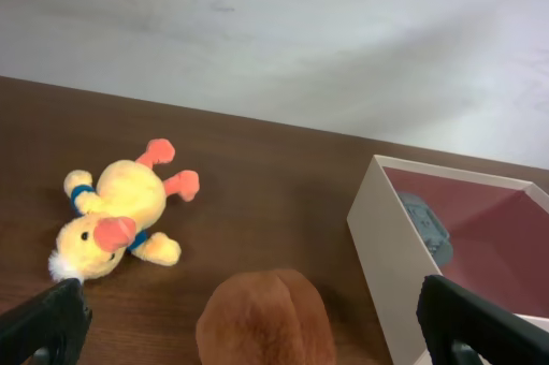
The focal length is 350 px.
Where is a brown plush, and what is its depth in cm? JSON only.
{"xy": [263, 323], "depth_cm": 18.9}
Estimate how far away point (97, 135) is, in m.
0.473
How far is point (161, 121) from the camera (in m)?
0.545
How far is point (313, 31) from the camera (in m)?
0.556
